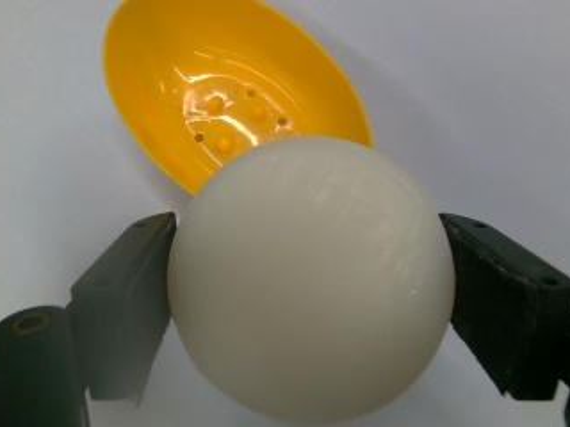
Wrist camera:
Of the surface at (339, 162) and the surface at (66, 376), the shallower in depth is the surface at (66, 376).
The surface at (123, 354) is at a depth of 6 centimetres.
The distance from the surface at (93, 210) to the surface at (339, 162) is 17 centimetres.
